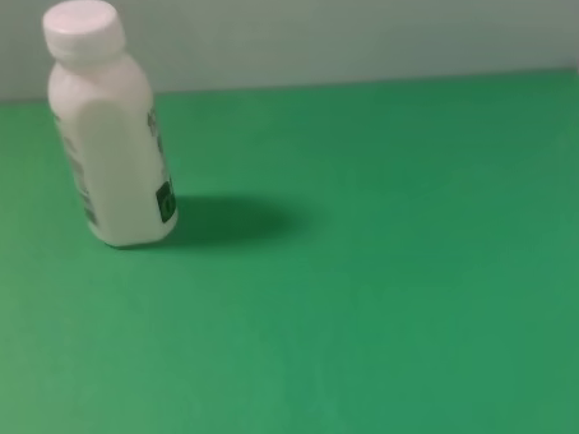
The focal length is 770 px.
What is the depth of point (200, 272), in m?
0.503
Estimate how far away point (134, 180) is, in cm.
47.8
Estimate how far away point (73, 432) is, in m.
0.415
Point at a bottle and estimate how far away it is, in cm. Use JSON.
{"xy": [100, 92], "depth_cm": 42.9}
